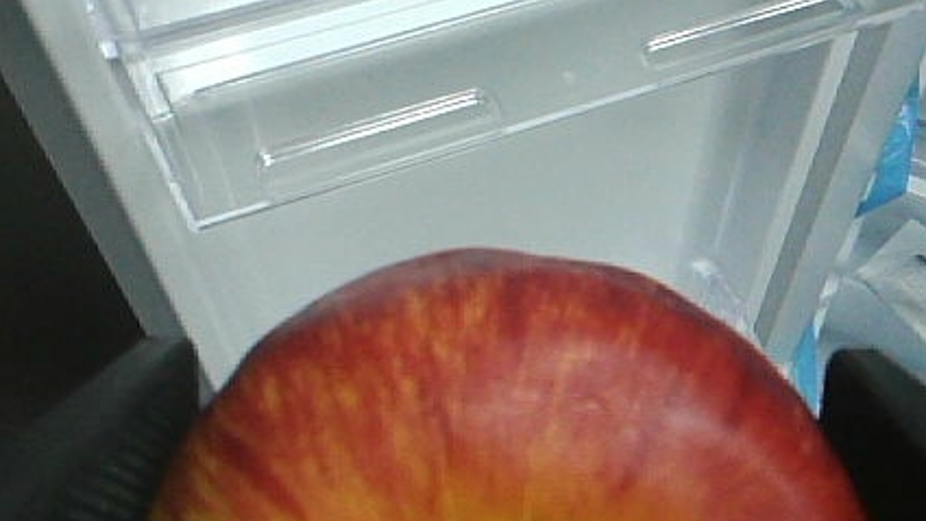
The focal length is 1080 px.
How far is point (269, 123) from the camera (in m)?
0.351
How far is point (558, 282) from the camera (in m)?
0.102
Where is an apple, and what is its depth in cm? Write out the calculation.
Location: (502, 480)
Edge pixels: (166, 480), (846, 480)
Size in the image = 846 - 166 = 680 px
Actual size ≈ 6.2 cm
Depth = focal length · actual size / size in the image = 1080 · 6.2 / 680 = 9.8 cm
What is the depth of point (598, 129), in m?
0.519
